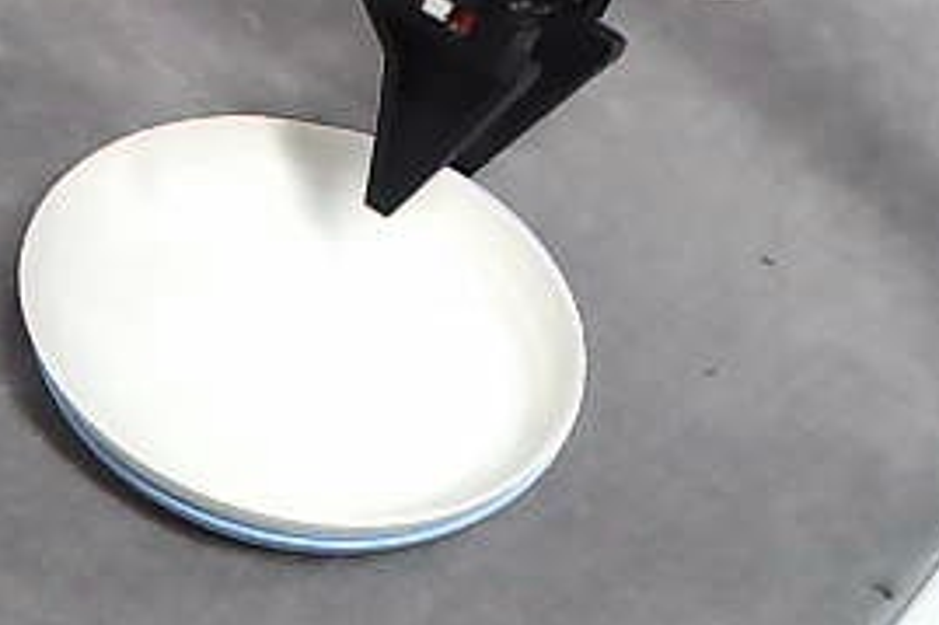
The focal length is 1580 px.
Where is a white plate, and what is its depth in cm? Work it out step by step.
Pixel: (319, 371)
Edges: (22, 260), (576, 406)
Apparent span = √((576 − 22)² + (406 − 260)²) = 573 px
True span ≈ 20.1 cm
Depth = focal length × true span / apparent span = 1580 × 20.1 / 573 = 55.4 cm
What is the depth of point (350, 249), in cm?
60.8
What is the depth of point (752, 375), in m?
0.625
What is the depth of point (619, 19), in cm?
75.4
